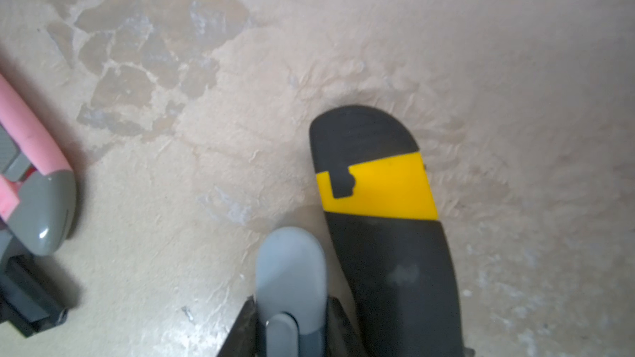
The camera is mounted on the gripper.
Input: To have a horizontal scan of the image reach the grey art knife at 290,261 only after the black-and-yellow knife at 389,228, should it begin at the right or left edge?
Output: right
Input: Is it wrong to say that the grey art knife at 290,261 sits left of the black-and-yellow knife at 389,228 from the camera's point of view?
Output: no
